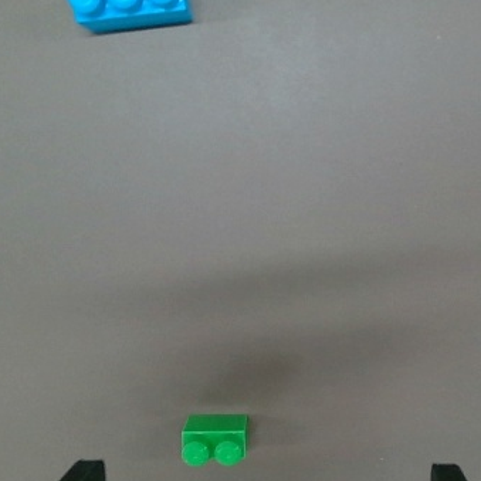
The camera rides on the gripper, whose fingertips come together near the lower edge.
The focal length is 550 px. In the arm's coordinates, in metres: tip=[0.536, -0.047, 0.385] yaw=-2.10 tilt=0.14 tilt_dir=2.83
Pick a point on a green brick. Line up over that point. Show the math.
Green brick: at (217, 437)
Where the gripper would land: (282, 241)
Gap right in the image ≈ -0.068 m
Gap up in the image ≈ -0.187 m
Image right, in the arm's axes = (cos(yaw), sin(yaw)) = (cos(-2.10), sin(-2.10)) = (-0.505, -0.863)
Image up, in the arm's axes = (-sin(yaw), cos(yaw)) = (0.863, -0.505)
Move = gap right × image right + gap up × image up = -0.068 × (-0.505, -0.863) + (-0.187) × (0.863, -0.505) = (-0.127, 0.153) m
Goal = tip + move = (0.536, -0.047) + (-0.127, 0.153) = (0.409, 0.106) m
Distance to move = √((-0.127)² + 0.153²) = 0.199 m
Lined up before the move (within 0.02 m)? 0.199 ≥ 0.02, so no
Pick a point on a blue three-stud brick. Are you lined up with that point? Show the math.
Blue three-stud brick: at (122, 2)
Where the gripper would land: (282, 241)
Gap right in the image ≈ -0.125 m
Gap up in the image ≈ 0.210 m
Image right, in the arm's axes = (cos(yaw), sin(yaw)) = (cos(-2.10), sin(-2.10)) = (-0.505, -0.863)
Image up, in the arm's axes = (-sin(yaw), cos(yaw)) = (0.863, -0.505)
Move = gap right × image right + gap up × image up = -0.125 × (-0.505, -0.863) + 0.210 × (0.863, -0.505) = (0.244, 0.002) m
Goal = tip + move = (0.536, -0.047) + (0.244, 0.002) = (0.780, -0.045) m
Distance to move = √(0.244² + 0.002²) = 0.244 m
Lined up (within 0.02 m)? 0.244 ≥ 0.02, so no
